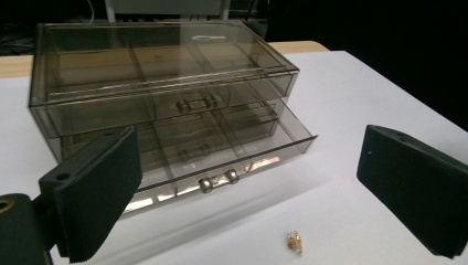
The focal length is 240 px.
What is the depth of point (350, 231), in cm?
24.5
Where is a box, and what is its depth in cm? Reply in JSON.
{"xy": [189, 80], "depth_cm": 20.8}
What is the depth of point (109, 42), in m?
0.252
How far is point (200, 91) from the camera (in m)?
0.211
